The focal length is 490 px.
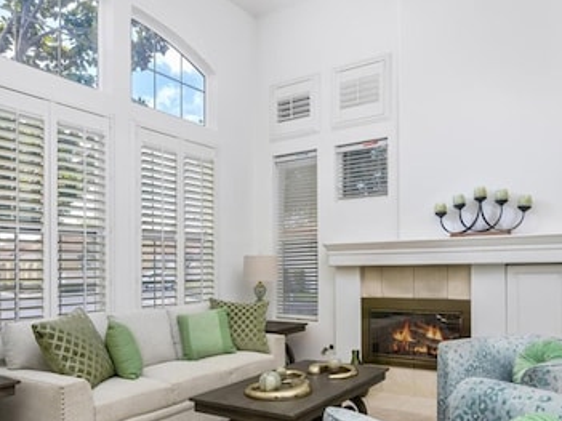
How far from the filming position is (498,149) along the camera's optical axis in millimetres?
4232

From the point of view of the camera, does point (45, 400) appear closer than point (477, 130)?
Yes

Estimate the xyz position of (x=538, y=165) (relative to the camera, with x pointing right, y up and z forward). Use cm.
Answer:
(212, 36, 403)

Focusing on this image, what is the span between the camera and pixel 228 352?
4.09 meters

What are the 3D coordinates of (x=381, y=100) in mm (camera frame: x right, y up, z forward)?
(995, 1065, 4920)

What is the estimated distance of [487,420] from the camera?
70.4 inches

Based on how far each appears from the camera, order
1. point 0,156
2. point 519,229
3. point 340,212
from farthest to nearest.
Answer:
point 340,212 > point 519,229 > point 0,156

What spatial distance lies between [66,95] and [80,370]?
2.08 meters

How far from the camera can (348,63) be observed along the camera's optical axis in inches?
204

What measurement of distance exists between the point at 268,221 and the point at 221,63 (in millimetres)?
1755

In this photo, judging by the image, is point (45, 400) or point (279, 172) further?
point (279, 172)

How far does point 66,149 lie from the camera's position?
12.5 ft

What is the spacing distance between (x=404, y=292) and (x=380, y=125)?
1656mm

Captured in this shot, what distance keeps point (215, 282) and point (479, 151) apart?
284 centimetres

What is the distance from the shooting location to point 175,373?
338 cm

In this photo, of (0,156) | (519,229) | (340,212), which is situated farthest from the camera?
(340,212)

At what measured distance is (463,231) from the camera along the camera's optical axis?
428cm

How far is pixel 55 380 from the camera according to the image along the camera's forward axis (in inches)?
106

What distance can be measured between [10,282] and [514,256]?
375 cm

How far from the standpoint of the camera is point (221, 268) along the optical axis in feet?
16.9

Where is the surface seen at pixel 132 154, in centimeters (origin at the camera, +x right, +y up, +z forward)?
(-127, 46, 430)

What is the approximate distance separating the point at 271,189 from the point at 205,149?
90 centimetres

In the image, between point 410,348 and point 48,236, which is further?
point 410,348
